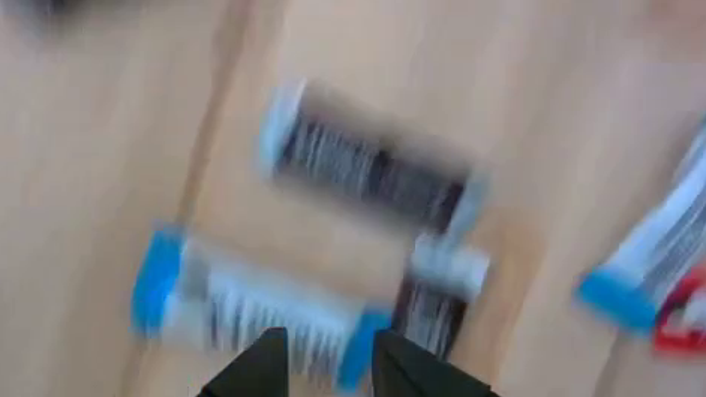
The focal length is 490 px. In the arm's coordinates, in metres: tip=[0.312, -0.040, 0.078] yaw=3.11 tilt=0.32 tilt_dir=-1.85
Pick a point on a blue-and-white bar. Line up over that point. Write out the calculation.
Blue-and-white bar: pixel (254, 309)
Going straight down, the gripper lands at: (299, 307)
Offset right in the image ~ -0.017 m
Offset up in the image ~ 0.000 m
Image right, in the arm's axes = (cos(yaw), sin(yaw)) = (cos(3.11), sin(3.11)) = (-1.000, 0.032)
Image up, in the arm's axes = (-sin(yaw), cos(yaw)) = (-0.032, -1.000)
Move = offset right * image right + offset up * image up = -0.017 * (-1.000, 0.032) + 0.000 * (-0.032, -1.000) = (0.017, -0.001) m
Target = tip + move = (0.312, -0.040) + (0.017, -0.001) = (0.329, -0.041) m
Length of the move = sqrt(0.017**2 + (-0.001)**2) = 0.017 m
Lined up before moving (within 0.02 m)? 0.017 < 0.02, so yes
